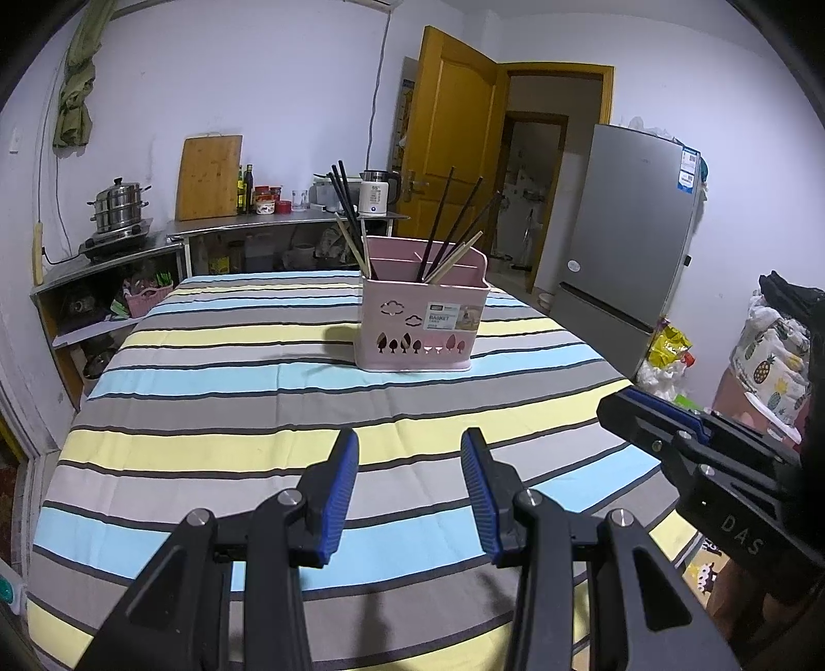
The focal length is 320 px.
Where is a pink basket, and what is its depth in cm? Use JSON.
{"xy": [147, 299], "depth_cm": 91.6}
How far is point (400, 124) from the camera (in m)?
1.679
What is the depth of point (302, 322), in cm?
44.3
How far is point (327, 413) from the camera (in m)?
0.299
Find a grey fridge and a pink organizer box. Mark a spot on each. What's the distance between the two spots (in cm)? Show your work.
Grey fridge: pixel (625, 259), depth ~ 100.5 cm
Pink organizer box: pixel (413, 324), depth ~ 35.4 cm
Offset across the image ~ 92.5 cm
Depth offset = 100.5 - 35.4 = 65.1 cm
Distance = sqrt(offset across the image**2 + depth offset**2) = sqrt(92.5**2 + 65.1**2) = 113.1 cm
